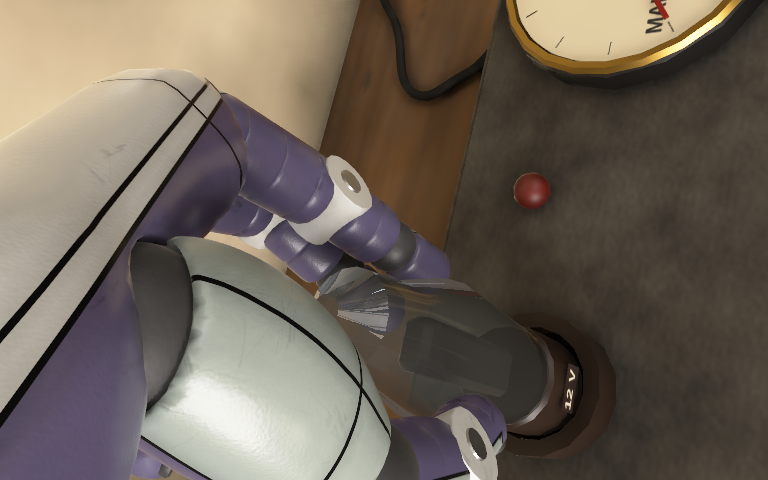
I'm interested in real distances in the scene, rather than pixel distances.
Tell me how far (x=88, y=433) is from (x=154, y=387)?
0.016m

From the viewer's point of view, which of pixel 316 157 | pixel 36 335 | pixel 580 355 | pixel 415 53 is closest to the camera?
pixel 36 335

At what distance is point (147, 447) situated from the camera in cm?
8.5

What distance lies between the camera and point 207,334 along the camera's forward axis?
0.264 feet

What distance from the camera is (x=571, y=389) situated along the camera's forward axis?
0.660ft

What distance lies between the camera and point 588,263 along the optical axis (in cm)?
23.2

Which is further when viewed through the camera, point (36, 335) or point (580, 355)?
point (580, 355)

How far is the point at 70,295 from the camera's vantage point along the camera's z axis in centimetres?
6.7

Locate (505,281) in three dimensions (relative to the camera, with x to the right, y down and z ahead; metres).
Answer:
(0.045, 0.015, 0.249)

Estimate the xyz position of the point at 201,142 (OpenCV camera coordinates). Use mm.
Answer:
(-29, -16, 107)

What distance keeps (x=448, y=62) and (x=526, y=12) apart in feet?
0.531

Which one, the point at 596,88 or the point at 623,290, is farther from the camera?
the point at 596,88

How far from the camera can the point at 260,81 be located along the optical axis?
1.425ft

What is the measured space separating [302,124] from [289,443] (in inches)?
15.52

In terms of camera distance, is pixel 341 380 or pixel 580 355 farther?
pixel 580 355

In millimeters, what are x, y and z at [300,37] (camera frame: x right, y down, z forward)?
(-57, -138, 459)

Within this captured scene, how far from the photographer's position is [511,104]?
0.272 meters

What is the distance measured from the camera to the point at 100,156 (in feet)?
0.284

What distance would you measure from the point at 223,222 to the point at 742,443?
6.05 inches

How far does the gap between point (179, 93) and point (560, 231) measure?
163mm

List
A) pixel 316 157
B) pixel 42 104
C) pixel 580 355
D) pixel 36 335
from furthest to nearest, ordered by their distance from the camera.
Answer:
1. pixel 42 104
2. pixel 580 355
3. pixel 316 157
4. pixel 36 335

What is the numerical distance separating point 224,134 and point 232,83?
1.049 feet

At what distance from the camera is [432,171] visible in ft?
1.331
